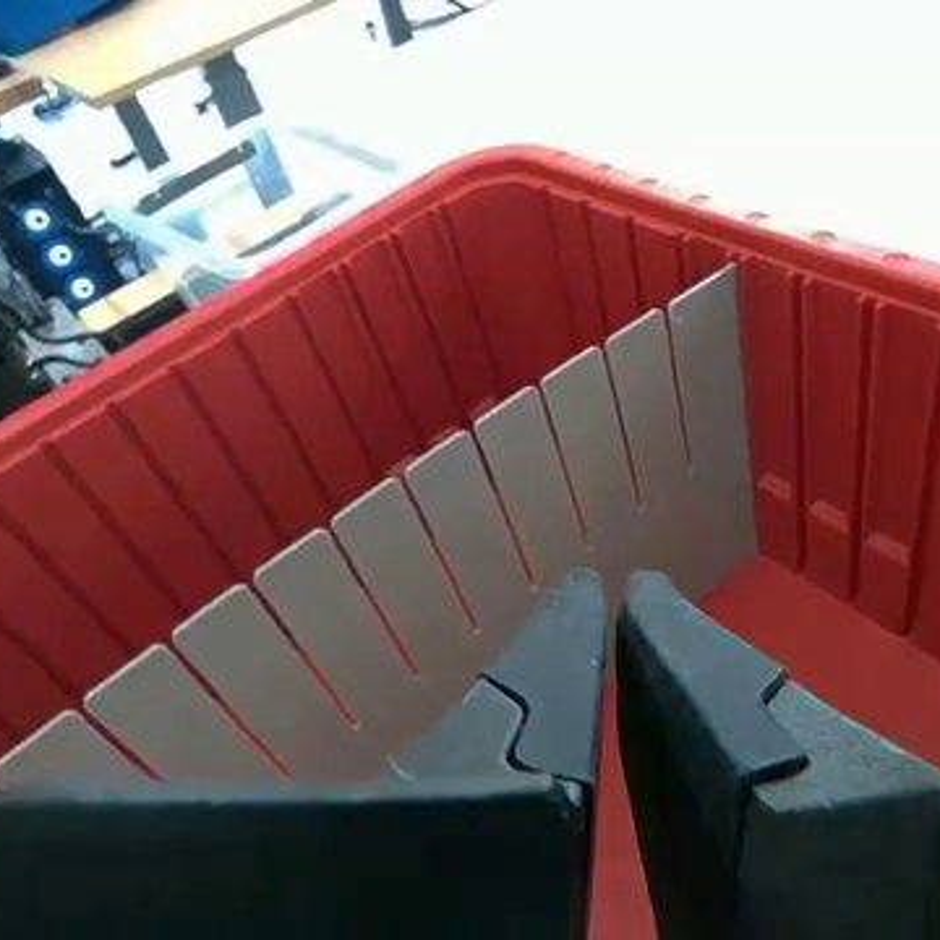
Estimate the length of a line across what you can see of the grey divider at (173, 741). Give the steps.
True span: about 2.8 cm
Opposite edges: (149, 764), (215, 705)
Span in the image = sqrt((215 - 149)^2 + (764 - 705)^2) = 89 px
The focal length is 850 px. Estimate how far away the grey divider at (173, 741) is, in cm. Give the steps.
Depth = focal length * true span / span in the image = 850 * 2.8 / 89 = 26.7 cm
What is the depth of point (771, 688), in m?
0.073
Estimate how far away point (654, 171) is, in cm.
75.3
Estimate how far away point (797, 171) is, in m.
0.704
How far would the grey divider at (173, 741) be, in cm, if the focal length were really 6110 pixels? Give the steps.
Depth = focal length * true span / span in the image = 6110 * 2.8 / 89 = 192.2 cm
